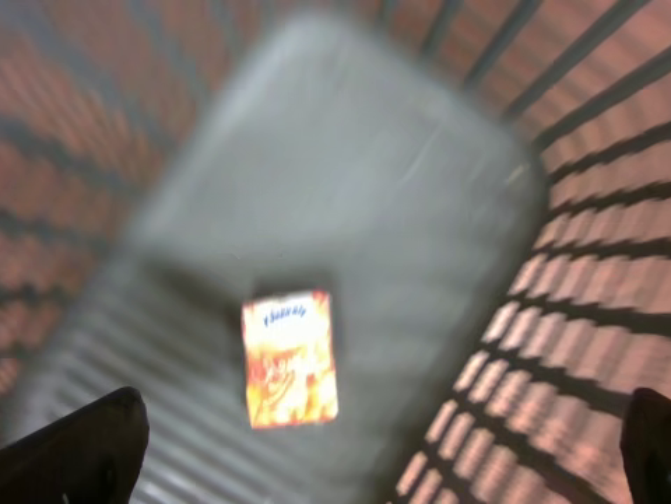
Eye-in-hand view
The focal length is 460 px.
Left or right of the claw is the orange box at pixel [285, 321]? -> I'm going with left.
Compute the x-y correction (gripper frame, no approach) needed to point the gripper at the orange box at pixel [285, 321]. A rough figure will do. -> Move 5 centimeters to the left and 8 centimeters down.
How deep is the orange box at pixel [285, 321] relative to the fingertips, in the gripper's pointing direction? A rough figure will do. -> 16 centimeters in the pointing direction.
